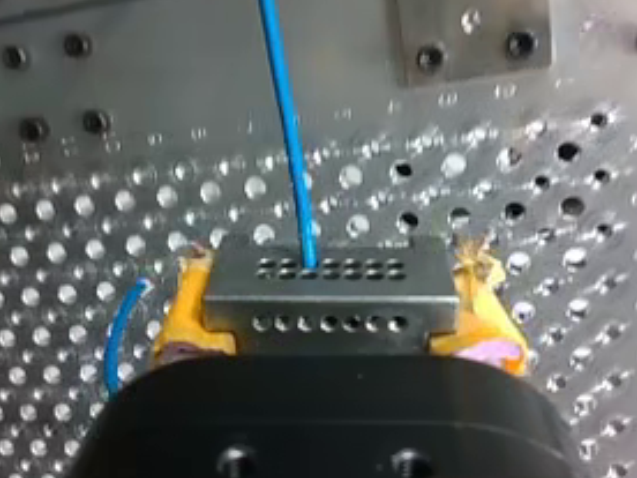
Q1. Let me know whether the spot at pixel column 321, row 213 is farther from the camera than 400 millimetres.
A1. no

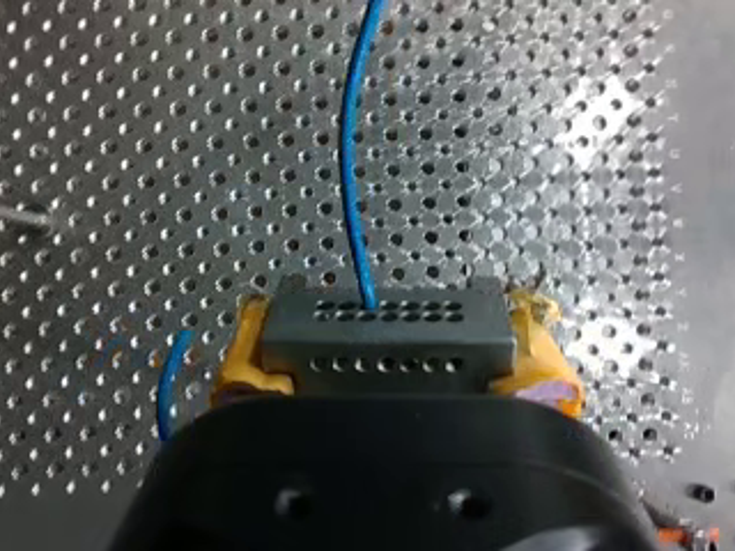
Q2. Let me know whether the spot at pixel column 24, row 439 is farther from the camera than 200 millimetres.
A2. yes

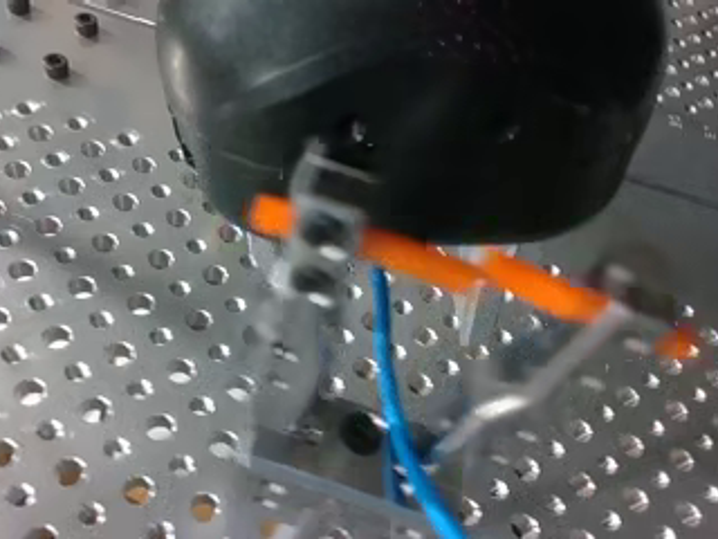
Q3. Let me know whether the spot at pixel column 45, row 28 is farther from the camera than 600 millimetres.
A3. no

